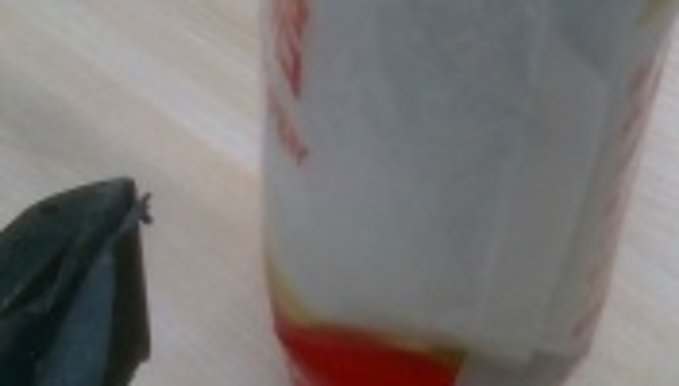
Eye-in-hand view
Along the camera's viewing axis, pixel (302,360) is 13 cm out.
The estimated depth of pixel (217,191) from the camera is 23 cm.
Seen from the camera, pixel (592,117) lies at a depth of 9 cm.
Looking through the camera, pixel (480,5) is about 8 cm away.
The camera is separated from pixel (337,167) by 10 cm.
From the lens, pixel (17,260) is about 8 cm away.
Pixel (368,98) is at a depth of 9 cm.
